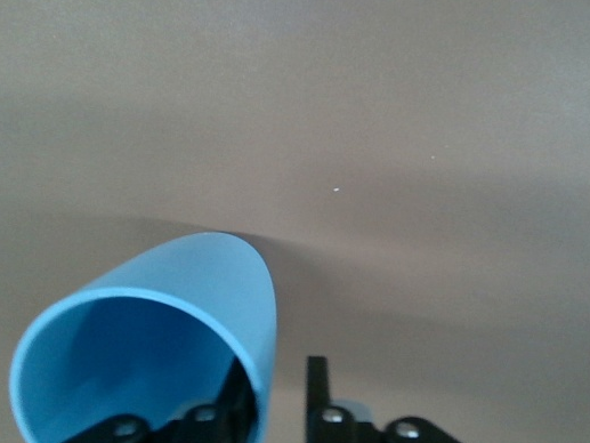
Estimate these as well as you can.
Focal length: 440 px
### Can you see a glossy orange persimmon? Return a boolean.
false

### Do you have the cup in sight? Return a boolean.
true

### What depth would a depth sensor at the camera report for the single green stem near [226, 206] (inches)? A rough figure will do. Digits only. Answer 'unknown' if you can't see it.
unknown

